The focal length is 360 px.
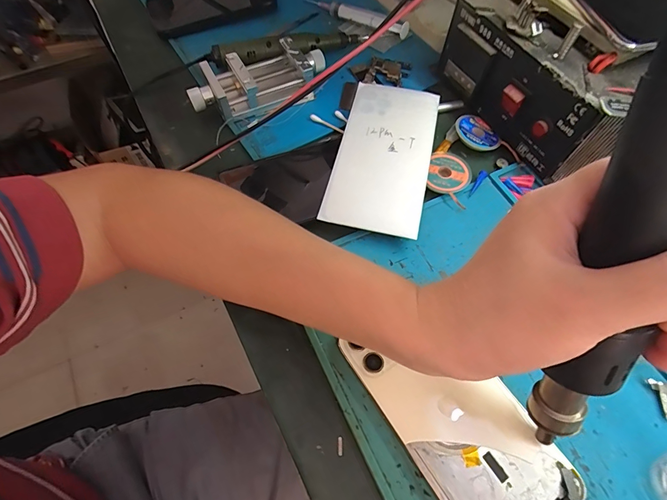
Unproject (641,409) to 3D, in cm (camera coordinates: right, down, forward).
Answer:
(20.4, 10.5, 24.1)

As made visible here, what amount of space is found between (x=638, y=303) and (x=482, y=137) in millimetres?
254

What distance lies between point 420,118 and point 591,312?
24.9 centimetres

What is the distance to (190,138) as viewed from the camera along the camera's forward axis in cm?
35.5

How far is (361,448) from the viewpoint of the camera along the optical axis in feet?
0.749

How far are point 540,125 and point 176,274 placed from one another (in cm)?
30.1

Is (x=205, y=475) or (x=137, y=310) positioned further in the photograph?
(x=137, y=310)

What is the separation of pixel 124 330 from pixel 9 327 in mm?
921

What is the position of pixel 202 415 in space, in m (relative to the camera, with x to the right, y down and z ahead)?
(-0.160, 0.202, 0.444)

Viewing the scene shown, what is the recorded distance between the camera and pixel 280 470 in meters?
0.405

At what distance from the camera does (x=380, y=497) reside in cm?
21.6

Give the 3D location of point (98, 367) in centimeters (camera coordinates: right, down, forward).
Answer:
(-63.1, 31.7, 97.7)

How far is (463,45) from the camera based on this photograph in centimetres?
33.4

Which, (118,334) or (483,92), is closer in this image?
(483,92)

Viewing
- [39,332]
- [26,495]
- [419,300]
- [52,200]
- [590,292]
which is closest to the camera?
[590,292]

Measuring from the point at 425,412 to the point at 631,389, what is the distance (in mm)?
144

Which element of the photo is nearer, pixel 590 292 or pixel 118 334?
pixel 590 292

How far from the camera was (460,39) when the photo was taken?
0.336 meters

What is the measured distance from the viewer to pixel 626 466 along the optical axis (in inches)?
8.85

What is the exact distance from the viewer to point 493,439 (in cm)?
22.5

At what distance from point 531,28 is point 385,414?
1.019 ft

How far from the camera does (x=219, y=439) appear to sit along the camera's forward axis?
1.362ft

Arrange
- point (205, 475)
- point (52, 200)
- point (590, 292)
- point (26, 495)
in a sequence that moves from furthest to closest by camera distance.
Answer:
1. point (205, 475)
2. point (26, 495)
3. point (52, 200)
4. point (590, 292)
